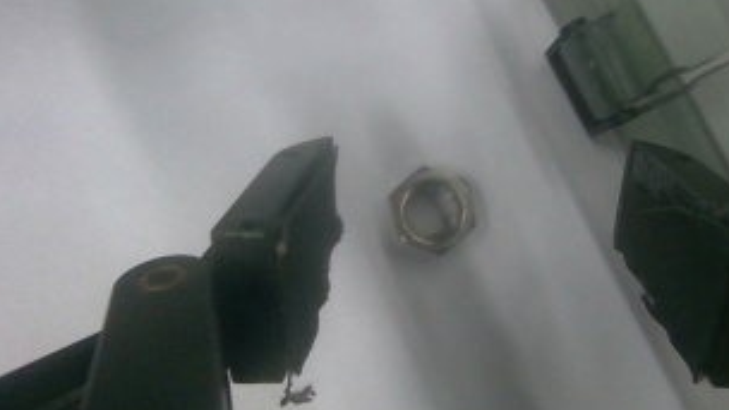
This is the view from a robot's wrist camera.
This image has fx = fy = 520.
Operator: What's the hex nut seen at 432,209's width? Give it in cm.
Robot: Around 1.9 cm
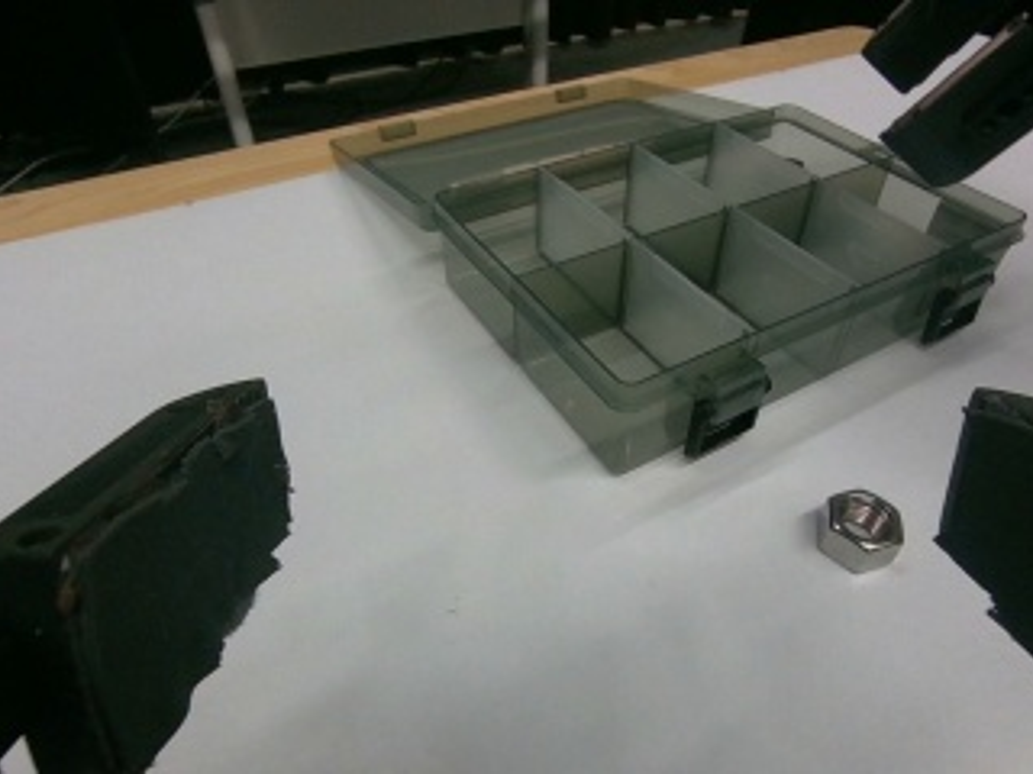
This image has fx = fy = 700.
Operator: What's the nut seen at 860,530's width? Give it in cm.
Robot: Around 2.3 cm
